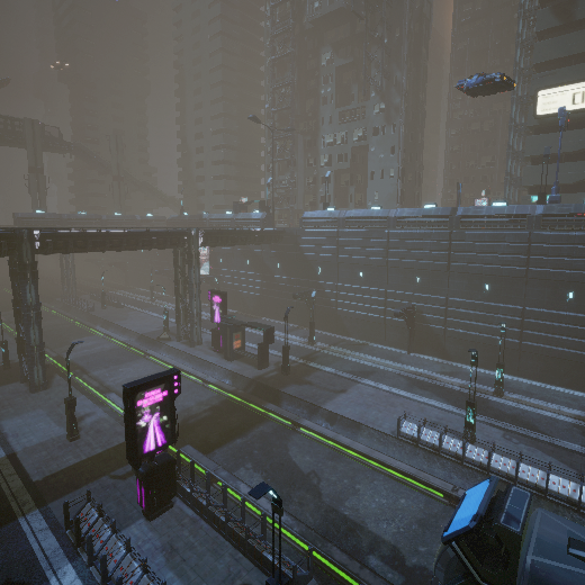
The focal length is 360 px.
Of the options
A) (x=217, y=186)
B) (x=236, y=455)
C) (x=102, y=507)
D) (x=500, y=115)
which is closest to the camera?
(x=102, y=507)

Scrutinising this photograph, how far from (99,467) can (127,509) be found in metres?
3.83

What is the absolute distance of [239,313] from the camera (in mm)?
51389

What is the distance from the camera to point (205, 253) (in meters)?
56.2

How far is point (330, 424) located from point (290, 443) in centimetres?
300

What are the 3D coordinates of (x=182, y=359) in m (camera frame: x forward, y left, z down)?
(35.48, 10.68, 6.43)

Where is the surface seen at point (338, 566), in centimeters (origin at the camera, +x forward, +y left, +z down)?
(1414, -172, 1030)

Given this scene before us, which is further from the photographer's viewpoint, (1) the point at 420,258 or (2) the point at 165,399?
(1) the point at 420,258

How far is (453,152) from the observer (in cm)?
6628

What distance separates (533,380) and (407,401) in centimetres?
1185

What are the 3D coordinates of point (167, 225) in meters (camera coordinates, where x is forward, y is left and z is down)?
(62.64, 21.98, -11.83)

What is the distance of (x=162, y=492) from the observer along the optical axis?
52.0 feet

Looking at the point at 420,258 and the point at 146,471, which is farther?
the point at 420,258

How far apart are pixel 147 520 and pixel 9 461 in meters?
9.50

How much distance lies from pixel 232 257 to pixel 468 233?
32.0m

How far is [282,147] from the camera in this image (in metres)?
57.8

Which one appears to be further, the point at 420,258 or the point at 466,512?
the point at 420,258

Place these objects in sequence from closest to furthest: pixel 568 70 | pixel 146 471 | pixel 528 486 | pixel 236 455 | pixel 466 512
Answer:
pixel 466 512 < pixel 146 471 < pixel 528 486 < pixel 236 455 < pixel 568 70

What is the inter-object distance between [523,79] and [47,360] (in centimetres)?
6347

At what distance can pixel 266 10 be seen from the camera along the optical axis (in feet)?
195

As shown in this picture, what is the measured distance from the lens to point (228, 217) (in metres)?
51.8

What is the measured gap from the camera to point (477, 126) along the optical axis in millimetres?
61771

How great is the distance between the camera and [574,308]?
27.0 metres
